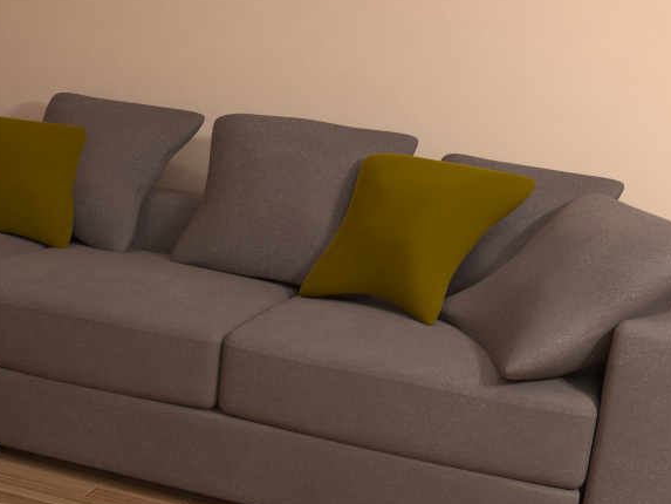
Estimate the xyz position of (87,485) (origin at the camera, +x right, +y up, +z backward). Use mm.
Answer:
(-748, -704, -3066)

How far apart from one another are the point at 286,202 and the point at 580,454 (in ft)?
4.51

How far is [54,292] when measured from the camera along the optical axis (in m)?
3.08

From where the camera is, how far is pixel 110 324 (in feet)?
9.77

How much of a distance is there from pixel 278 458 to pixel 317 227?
918mm

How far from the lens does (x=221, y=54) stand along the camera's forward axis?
432cm

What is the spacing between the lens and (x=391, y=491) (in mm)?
2824

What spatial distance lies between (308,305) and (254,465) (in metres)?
0.60

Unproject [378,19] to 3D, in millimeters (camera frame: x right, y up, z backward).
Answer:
(167, 908, -4125)

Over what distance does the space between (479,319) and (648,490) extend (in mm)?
665

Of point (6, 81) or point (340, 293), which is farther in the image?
point (6, 81)

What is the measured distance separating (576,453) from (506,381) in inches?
9.8

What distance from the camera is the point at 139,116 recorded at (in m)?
4.04

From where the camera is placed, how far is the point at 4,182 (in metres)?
3.82

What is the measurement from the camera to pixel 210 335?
9.56ft

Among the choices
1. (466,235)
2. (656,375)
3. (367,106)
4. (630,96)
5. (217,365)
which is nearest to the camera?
(656,375)

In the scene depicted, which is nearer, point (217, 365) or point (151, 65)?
point (217, 365)

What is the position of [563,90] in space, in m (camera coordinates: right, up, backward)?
(0.85, 0.60, -3.98)

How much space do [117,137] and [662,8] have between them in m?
2.05

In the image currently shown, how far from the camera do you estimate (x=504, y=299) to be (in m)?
2.96

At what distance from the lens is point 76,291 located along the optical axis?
3.10 meters

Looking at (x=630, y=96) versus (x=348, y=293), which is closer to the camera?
(x=348, y=293)

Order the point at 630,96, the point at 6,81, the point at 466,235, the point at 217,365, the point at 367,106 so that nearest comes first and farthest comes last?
the point at 217,365 < the point at 466,235 < the point at 630,96 < the point at 367,106 < the point at 6,81
